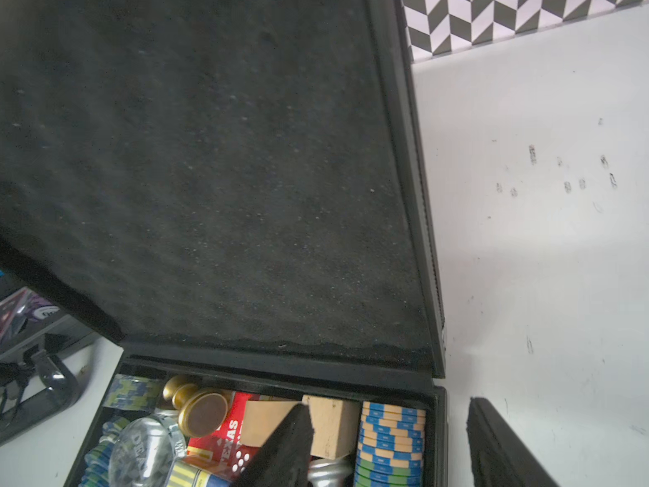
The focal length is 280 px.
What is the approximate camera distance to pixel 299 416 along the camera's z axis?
0.279ft

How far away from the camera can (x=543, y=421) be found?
0.150 metres

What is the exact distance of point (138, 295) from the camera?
204 millimetres

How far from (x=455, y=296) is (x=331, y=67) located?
18.4cm

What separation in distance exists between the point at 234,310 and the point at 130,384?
135 mm

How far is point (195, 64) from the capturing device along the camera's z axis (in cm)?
8.7

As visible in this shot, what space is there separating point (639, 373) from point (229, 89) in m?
0.249

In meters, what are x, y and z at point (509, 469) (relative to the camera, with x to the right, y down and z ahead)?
(0.039, 0.044, 0.052)

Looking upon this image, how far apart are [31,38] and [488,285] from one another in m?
0.248

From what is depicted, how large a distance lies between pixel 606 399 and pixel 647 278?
8.4 centimetres

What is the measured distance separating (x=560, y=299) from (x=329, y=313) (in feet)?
0.537

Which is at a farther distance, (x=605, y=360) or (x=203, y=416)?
(x=203, y=416)

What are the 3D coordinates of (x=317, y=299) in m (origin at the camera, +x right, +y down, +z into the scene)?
(-0.003, 0.027, 0.146)

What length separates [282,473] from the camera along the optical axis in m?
0.072

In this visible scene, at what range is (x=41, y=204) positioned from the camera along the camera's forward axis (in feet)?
0.505

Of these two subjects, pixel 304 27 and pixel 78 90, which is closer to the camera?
pixel 304 27

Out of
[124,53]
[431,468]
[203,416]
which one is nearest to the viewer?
[124,53]

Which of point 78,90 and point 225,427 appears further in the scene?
point 225,427

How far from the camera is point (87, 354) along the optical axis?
0.342 meters

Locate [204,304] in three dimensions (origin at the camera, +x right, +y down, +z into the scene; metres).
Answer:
(-0.072, 0.036, 0.185)

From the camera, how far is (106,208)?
0.143 m

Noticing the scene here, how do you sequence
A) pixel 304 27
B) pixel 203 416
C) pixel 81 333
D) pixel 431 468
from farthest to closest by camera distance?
pixel 81 333 → pixel 203 416 → pixel 431 468 → pixel 304 27

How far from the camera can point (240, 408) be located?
0.685 ft
